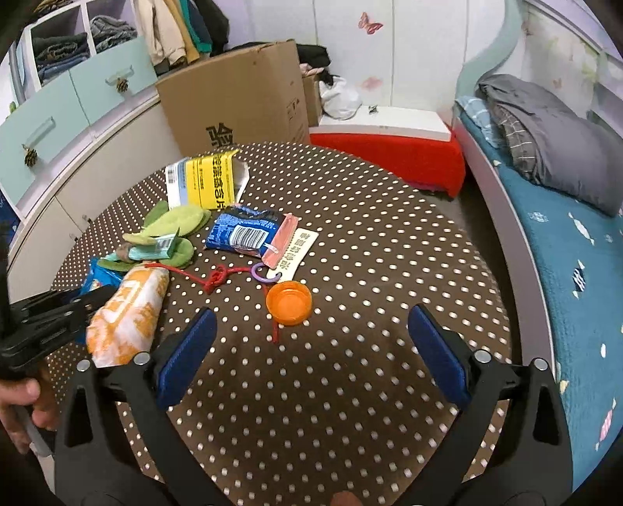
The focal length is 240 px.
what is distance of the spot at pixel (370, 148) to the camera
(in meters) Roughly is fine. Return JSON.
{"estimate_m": 1.04}

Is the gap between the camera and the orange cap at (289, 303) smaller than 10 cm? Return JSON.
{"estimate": false}

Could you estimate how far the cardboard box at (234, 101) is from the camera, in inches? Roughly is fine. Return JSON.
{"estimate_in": 24}

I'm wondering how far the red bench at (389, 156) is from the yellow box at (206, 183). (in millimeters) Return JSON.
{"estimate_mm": 1003}

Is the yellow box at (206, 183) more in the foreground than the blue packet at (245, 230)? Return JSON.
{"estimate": false}

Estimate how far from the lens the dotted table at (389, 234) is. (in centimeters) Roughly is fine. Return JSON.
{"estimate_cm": 19}

